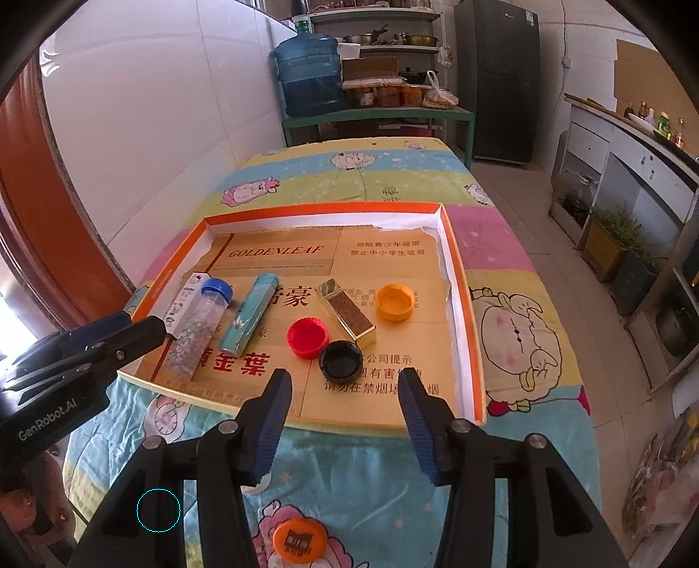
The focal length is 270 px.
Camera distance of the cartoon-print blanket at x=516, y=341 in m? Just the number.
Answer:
0.184
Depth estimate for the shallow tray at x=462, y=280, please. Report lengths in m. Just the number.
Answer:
0.190
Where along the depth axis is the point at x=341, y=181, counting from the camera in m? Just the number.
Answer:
0.396
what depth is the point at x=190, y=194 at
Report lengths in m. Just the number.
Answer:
0.414
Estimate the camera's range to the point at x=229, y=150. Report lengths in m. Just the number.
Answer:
0.543
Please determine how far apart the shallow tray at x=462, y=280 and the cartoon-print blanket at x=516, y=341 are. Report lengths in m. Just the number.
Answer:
0.069
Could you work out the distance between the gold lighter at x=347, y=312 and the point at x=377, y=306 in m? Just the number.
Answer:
0.027
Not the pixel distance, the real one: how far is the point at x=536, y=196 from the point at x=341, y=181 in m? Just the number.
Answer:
1.682
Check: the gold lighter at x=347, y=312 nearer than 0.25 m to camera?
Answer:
Yes.
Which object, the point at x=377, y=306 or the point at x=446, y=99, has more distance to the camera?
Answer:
point at x=446, y=99
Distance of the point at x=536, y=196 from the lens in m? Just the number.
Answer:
1.355
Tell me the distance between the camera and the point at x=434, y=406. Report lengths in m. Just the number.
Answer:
0.087
